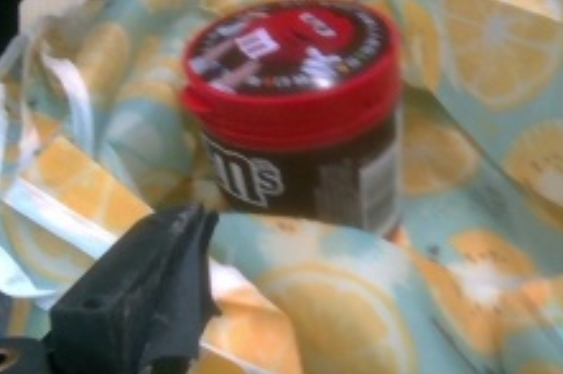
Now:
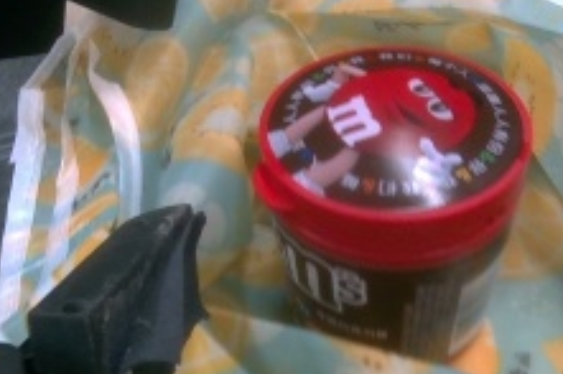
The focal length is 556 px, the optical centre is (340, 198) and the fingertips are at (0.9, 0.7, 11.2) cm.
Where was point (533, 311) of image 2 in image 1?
[441, 216]
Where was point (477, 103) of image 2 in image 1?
[354, 24]
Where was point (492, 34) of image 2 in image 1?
out of view
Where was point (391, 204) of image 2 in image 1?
[287, 92]
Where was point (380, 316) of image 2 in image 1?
[297, 203]
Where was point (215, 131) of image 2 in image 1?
[152, 80]
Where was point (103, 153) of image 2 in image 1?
[59, 122]
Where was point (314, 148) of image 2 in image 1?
[226, 64]
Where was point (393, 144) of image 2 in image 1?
[287, 54]
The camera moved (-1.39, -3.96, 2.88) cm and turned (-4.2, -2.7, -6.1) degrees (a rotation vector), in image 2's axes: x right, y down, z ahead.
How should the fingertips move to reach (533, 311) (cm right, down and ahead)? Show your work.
Match in image 1: (441, 216)
Lens distortion: small
Without the rotation = (441, 216) rotated by (4.2, 2.7, 6.1) degrees = (468, 187)
Disparity in y = 187 - 311 = -124 px
Pixels from centre = 187 - 198 = -11 px
Depth = (focal length * move down - pixels from centre * move ahead) / disparity = (556 * (-3.96) - (-11) * 2.88) / (-124) = (-2201.76 - (-31.68)) / (-124) = -2170.08 / (-124) = 17.5 cm
Right of the camera = (x - centre x) * depth / focal length = (533 - 340) * 17.5 / 556 = 6.1 cm
Down from the camera = (y - centre y) * depth / focal length = (311 - 198) * 17.5 / 556 = 3.6 cm
From the fingertips = (right, down, depth) - fingertips = (6.1, 3.6, 17.5) - (0.9, 0.7, 11.2) = (5.2, 2.9, 6.3) cm
Is that point where the fingertips would close? no
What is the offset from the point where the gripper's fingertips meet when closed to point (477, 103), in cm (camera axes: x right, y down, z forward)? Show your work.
Match in image 1: (354, 24)
Lens distortion: small
Without the rotation = (354, 24) rotated by (4.2, 2.7, 6.1) degrees = (402, -18)
Disparity in y = -18 - 103 = -121 px
Pixels from centre = -18 - 198 = -216 px
Depth = (focal length * move down - pixels from centre * move ahead) / disparity = (556 * (-3.96) - (-216) * 2.88) / (-121) = (-2201.76 - (-622.08)) / (-121) = -1579.68 / (-121) = 13.1 cm
Right of the camera = (x - centre x) * depth / focal length = (477 - 340) * 13.1 / 556 = 3.2 cm
Down from the camera = (y - centre y) * depth / focal length = (103 - 198) * 13.1 / 556 = -2.2 cm
From the fingertips = (right, down, depth) - fingertips = (3.2, -2.2, 13.1) - (0.9, 0.7, 11.2) = (2.3, -2.9, 1.9) cm
Is that point where the fingertips would close? no
